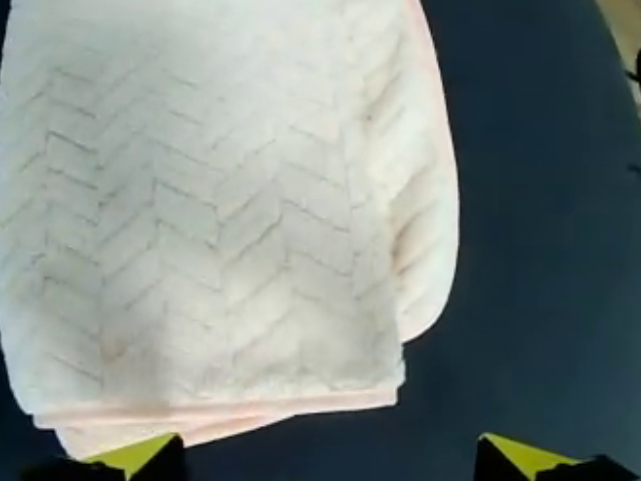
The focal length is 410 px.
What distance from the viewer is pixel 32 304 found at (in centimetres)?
13.1

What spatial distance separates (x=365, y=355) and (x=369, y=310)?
1.8cm

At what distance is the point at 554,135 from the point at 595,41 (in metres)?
0.097

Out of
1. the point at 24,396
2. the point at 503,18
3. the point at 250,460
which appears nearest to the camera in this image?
the point at 24,396

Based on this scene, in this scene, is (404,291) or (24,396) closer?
(24,396)

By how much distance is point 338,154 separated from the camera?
0.584ft

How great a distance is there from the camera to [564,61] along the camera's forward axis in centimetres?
20.8

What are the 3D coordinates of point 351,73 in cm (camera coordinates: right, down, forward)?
(1.4, -8.2, 18.8)

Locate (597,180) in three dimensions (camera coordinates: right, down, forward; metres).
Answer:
(0.163, -0.043, 0.204)

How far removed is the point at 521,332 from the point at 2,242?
0.251m

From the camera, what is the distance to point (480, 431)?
0.187m

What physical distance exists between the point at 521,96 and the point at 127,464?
0.241 metres

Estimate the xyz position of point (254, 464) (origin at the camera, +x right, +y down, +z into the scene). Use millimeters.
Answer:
(-33, 107, 175)

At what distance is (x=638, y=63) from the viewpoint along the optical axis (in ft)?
2.301

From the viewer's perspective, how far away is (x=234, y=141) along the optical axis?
0.170m

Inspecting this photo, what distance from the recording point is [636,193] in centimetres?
20.7

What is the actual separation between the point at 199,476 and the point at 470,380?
14.5 cm

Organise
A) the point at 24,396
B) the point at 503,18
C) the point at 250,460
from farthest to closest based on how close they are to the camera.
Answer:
the point at 503,18
the point at 250,460
the point at 24,396

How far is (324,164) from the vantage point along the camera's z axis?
0.175 m

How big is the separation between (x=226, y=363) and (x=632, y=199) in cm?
25.2

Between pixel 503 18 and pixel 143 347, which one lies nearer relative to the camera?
pixel 143 347

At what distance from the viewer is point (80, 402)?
0.124m

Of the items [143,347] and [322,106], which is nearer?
[143,347]
